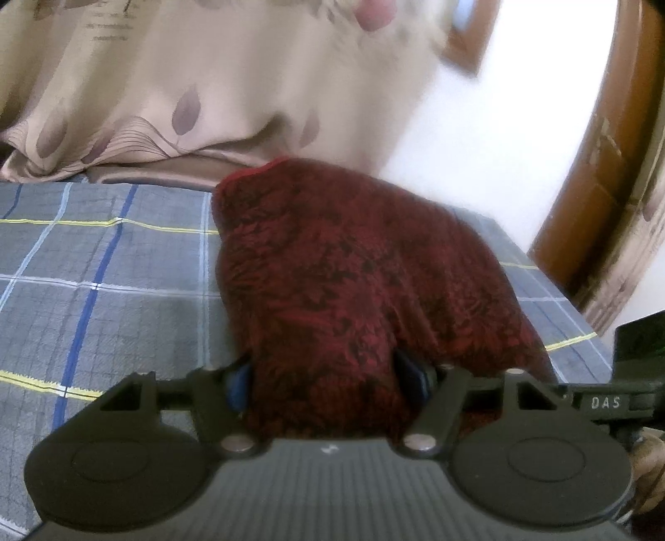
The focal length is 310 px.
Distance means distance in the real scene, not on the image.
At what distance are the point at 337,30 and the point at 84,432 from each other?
542mm

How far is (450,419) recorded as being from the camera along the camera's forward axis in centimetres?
6.7

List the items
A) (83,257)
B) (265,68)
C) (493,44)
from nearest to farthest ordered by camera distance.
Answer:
(83,257) < (265,68) < (493,44)

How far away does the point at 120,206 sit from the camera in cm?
34.1

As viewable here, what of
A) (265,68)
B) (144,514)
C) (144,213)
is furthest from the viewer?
(265,68)

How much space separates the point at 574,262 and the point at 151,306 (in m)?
1.305

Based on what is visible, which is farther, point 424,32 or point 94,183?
point 424,32

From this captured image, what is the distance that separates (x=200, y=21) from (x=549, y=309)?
783 millimetres

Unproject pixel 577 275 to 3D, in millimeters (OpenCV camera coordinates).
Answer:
(1013, 2, 989)

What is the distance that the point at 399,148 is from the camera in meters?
0.609

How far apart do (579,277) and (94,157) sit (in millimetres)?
1563

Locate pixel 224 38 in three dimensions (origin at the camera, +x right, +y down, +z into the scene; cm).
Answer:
(-17.4, -39.3, 39.3)

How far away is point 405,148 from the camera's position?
2.002 feet

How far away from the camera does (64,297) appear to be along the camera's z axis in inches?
8.69

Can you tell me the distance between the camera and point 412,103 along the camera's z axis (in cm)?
52.5

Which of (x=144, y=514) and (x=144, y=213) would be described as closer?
(x=144, y=514)

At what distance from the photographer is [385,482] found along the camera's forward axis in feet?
0.156

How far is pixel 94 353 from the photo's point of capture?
0.636 feet

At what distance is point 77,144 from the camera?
12.67 inches

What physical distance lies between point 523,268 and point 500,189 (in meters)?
0.238

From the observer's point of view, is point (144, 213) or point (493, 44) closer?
point (144, 213)

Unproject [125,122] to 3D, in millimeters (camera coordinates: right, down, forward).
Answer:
(-340, -254, 400)

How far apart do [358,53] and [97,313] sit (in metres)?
0.563
